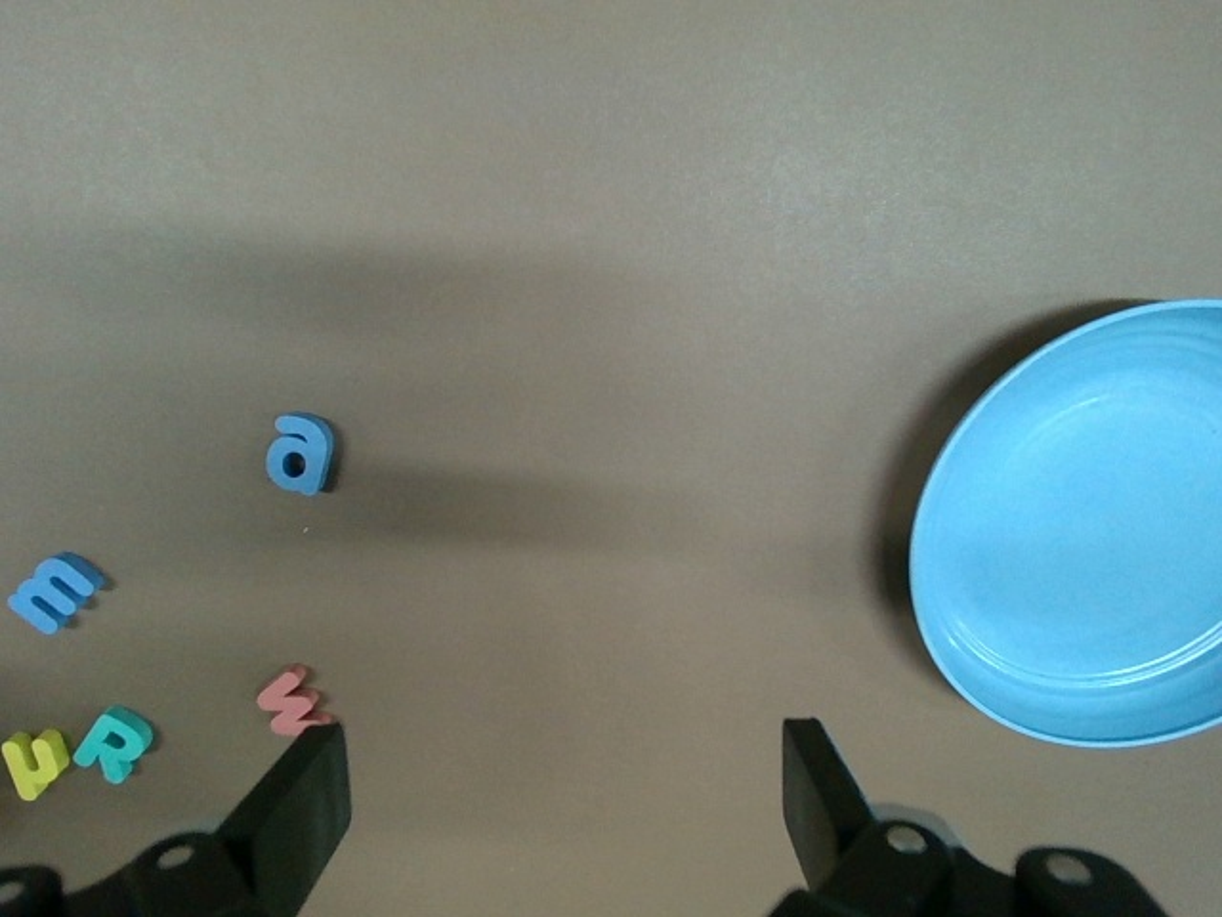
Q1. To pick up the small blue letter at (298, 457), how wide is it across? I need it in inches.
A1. approx. 1.0 inches

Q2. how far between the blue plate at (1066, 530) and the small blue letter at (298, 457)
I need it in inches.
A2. approx. 13.2 inches

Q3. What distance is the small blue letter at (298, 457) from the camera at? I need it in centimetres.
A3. approx. 31.3 centimetres

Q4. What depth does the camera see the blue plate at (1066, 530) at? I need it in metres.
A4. approx. 0.324 metres

